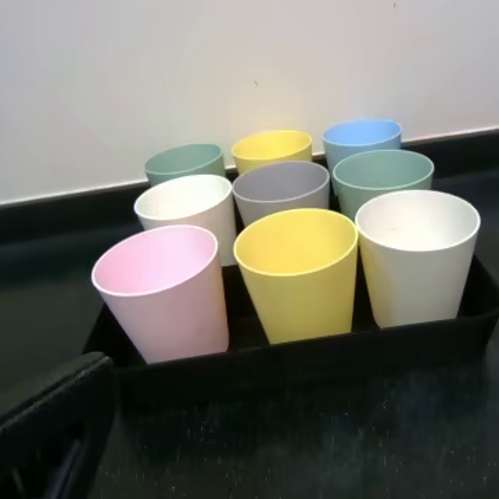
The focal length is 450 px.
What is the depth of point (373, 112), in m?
0.466
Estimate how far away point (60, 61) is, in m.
0.407
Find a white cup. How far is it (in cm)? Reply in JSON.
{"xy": [417, 257], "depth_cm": 24.0}
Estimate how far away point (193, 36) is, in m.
0.410
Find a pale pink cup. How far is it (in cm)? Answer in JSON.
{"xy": [161, 290], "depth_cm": 23.8}
